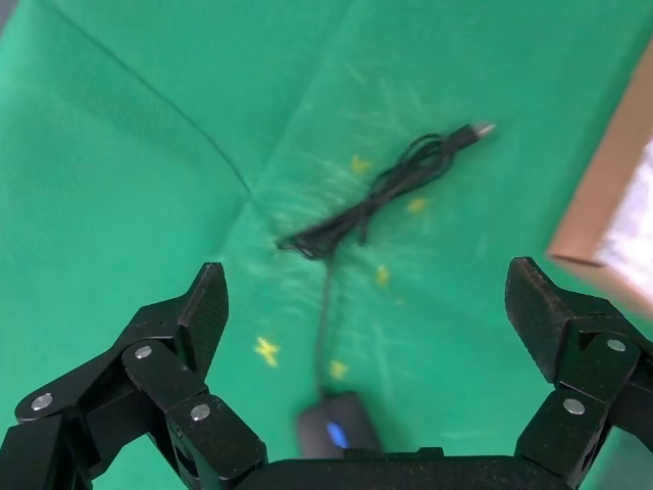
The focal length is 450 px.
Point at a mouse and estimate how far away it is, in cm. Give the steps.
Pixel: (336, 426)
Edges: (298, 432), (370, 420)
Span in pixels = sqrt((370 - 298)^2 + (432 - 420)^2) = 73 px
Physical span ≈ 5.7 cm
Depth = focal length * physical span / span in pixels = 450 * 5.7 / 73 = 35.1 cm
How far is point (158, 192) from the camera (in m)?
0.27
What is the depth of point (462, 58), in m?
0.33
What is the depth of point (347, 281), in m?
0.33
